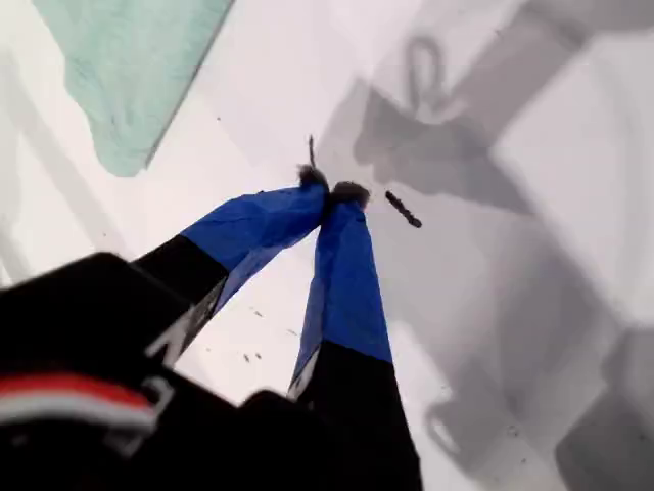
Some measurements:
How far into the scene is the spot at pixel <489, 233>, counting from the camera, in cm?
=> 16.4 cm
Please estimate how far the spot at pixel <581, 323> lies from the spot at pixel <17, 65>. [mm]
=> 386 mm
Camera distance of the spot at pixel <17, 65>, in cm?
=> 35.5 cm
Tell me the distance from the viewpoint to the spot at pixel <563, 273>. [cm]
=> 15.3 cm
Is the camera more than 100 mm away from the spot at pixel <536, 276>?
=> yep
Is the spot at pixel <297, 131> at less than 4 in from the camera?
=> nope
